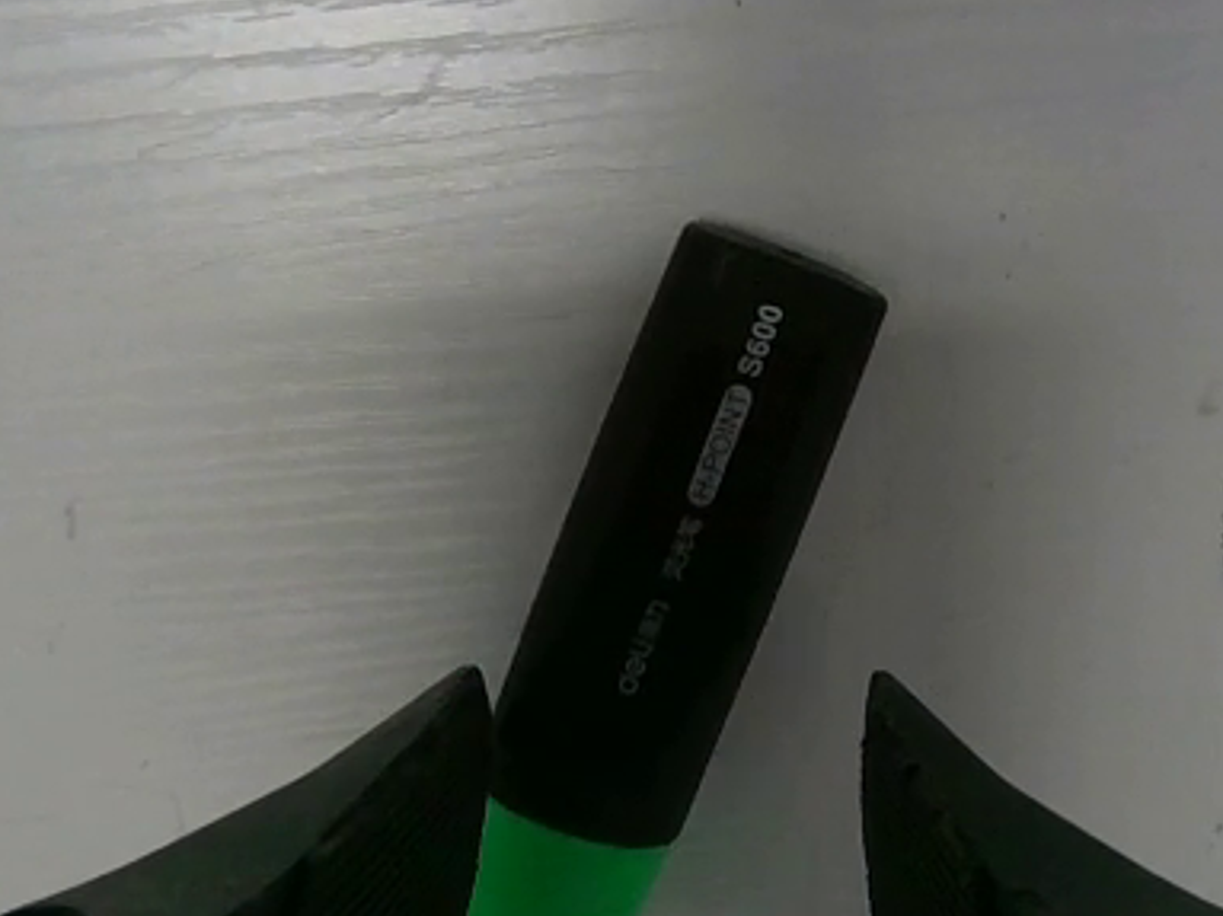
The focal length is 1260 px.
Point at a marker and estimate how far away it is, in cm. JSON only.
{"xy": [758, 336], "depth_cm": 13.3}
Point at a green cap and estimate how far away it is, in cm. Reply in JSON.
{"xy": [557, 901], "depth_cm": 15.5}
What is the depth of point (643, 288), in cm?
14.0
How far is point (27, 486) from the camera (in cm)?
14.9
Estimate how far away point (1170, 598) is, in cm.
15.8
